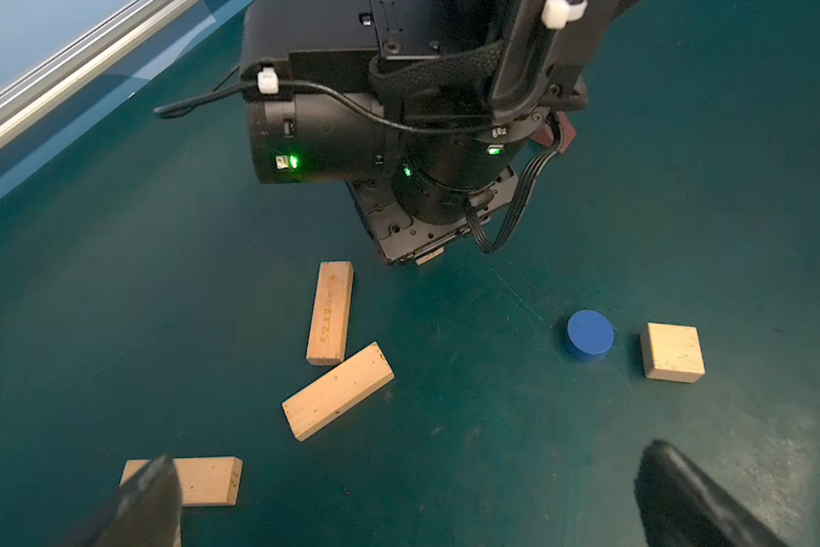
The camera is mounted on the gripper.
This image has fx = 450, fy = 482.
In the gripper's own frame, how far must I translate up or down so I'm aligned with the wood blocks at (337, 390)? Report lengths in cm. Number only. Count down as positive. 16
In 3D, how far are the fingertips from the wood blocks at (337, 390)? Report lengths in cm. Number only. 23
